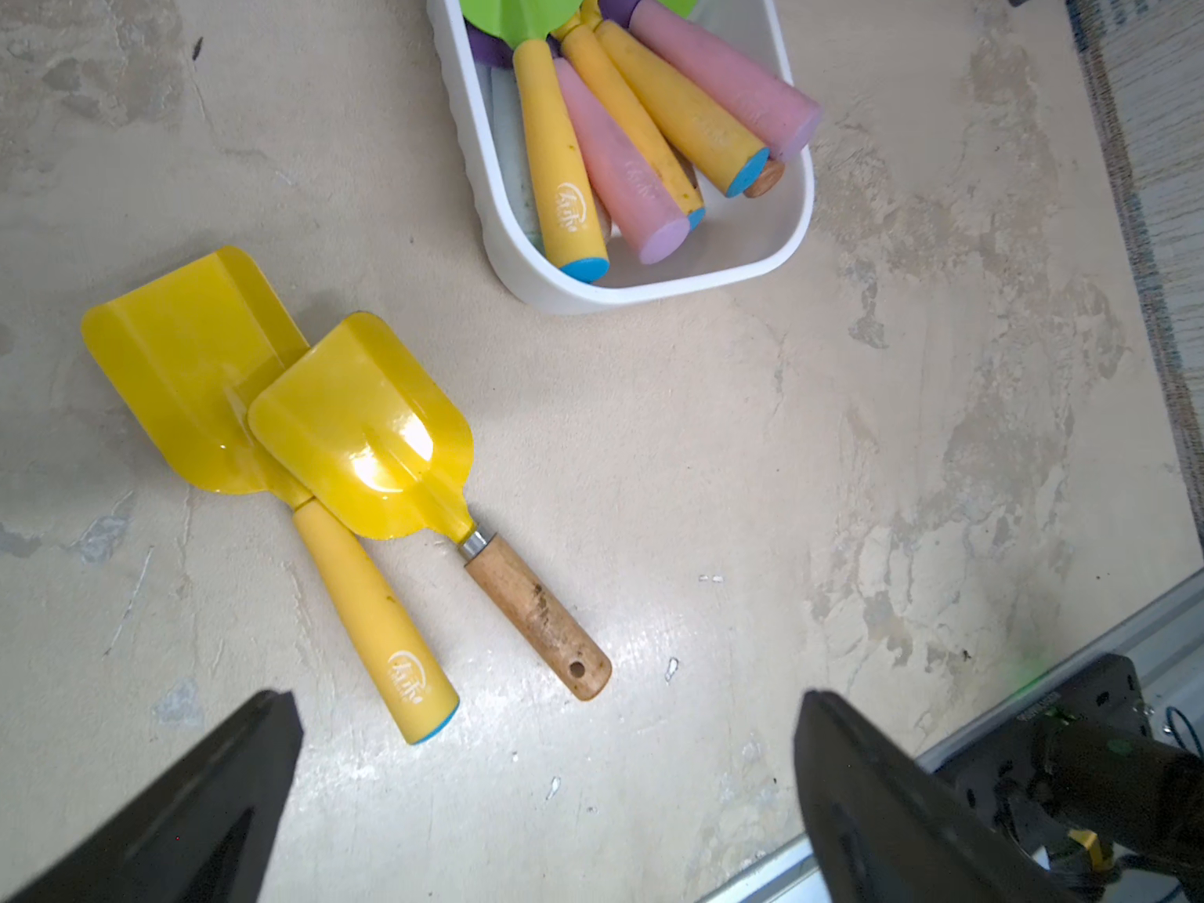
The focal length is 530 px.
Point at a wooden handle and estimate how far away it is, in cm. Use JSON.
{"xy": [540, 617], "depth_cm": 23.3}
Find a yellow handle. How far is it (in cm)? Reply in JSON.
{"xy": [404, 669], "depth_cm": 20.9}
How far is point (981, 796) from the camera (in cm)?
32.7
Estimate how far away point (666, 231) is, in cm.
21.5
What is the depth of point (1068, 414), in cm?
40.5
